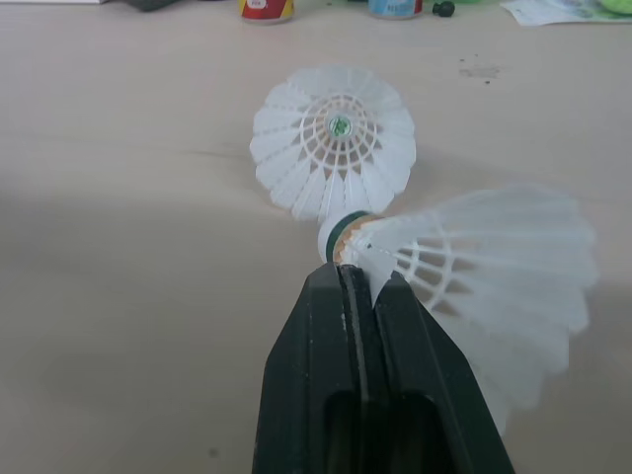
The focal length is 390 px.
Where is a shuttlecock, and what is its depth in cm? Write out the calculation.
Location: (332, 145)
Endpoints: (251, 151), (413, 132)
Apparent size = √((413 - 251)² + (151 - 132)²) = 163 px
Real size ≈ 7.2 cm
Distance from the camera = focal length · real size / apparent size = 390 · 7.2 / 163 = 17.2 cm
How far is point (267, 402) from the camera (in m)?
0.06
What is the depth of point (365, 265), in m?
0.09
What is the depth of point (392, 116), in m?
0.17
